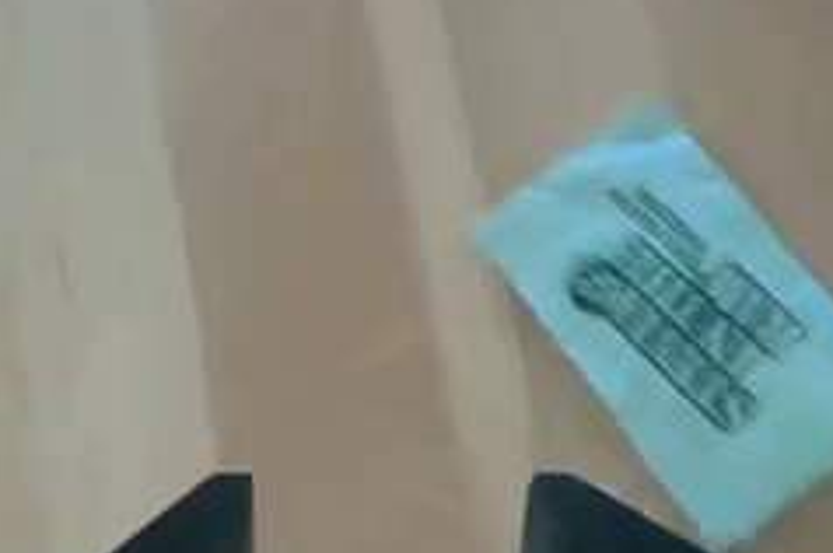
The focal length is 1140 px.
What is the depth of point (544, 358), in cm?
17.6
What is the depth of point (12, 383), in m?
0.243
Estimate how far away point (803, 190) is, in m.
0.157
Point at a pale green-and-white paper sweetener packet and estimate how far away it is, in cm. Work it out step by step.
Location: (754, 393)
Edges: (574, 156), (821, 478)
Apparent size = sqrt((821 - 574)^2 + (478 - 156)^2) = 406 px
Physical size ≈ 5.9 cm
Depth = focal length * physical size / apparent size = 1140 * 5.9 / 406 = 16.6 cm
